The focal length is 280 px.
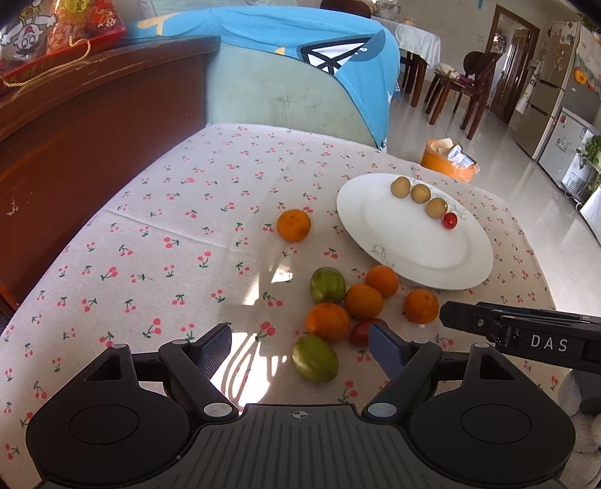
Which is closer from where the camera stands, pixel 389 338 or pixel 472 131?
pixel 389 338

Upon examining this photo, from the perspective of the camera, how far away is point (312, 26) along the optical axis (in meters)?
0.312

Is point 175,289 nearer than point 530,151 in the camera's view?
Yes

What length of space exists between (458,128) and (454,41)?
2.492 m

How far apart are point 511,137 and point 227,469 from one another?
4.008 m

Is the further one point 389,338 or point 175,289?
point 175,289

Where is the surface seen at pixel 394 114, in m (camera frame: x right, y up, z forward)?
(0.712, 1.116, 1.857)

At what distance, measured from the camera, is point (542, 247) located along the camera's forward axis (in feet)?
3.316

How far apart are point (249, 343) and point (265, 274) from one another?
6.7 cm

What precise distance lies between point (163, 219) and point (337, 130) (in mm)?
315

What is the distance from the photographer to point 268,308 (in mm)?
220

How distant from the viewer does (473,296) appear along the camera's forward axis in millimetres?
254

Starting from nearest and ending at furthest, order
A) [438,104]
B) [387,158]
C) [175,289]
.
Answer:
[175,289]
[387,158]
[438,104]

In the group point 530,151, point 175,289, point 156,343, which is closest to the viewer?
point 156,343

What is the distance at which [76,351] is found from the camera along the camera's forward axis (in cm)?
16.0

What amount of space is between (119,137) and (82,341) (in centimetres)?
24.2

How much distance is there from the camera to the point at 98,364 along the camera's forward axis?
0.231ft

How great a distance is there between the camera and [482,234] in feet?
1.025

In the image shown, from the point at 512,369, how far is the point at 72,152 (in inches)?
14.55

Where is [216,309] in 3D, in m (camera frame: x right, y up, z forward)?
(-0.067, -0.038, 0.212)

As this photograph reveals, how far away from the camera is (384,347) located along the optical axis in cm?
11.5

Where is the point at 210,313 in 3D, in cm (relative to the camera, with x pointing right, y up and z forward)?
(-7.1, -4.1, 20.9)

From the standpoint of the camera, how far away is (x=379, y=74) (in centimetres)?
35.0
